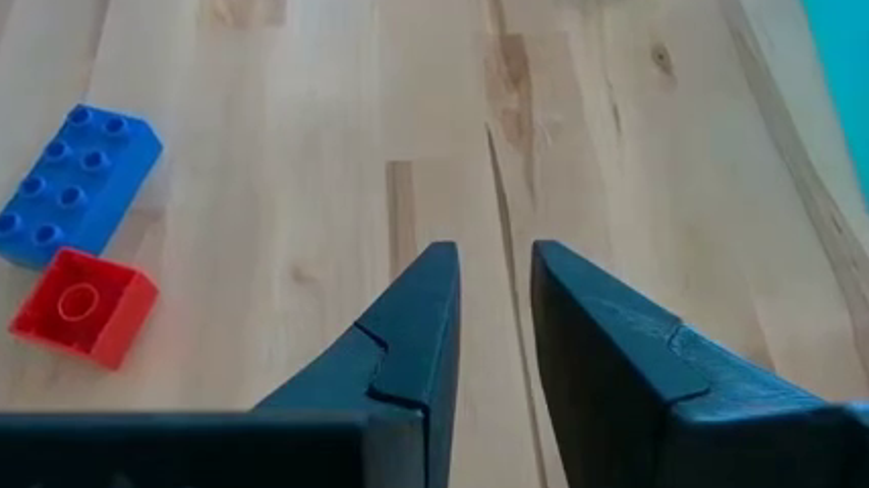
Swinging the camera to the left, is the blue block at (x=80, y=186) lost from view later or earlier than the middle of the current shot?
later
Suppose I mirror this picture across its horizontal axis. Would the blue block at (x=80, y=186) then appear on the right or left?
left
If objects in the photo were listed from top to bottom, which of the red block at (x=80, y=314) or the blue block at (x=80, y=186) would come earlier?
the blue block
